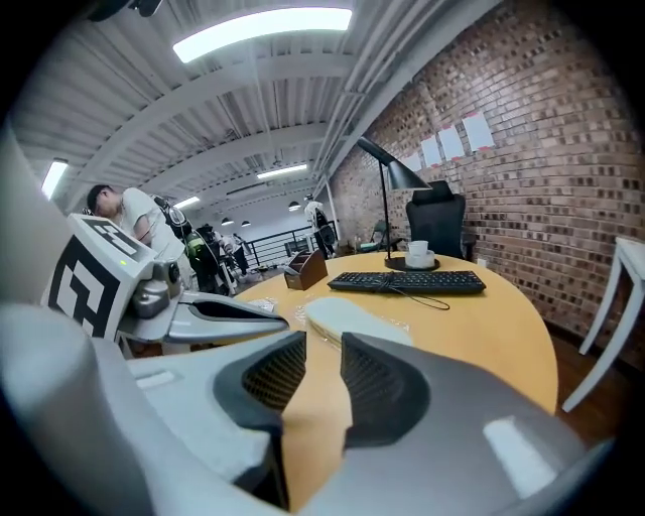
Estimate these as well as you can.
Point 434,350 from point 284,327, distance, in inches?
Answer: Approx. 9.6 inches.
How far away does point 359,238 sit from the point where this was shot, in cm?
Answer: Approx. 376.0 centimeters.
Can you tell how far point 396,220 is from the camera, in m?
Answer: Approx. 2.189 meters.
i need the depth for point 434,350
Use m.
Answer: Approx. 0.196 meters.
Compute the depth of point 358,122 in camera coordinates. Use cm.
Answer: Approx. 218.1 centimeters.
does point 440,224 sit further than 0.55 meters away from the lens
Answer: Yes.
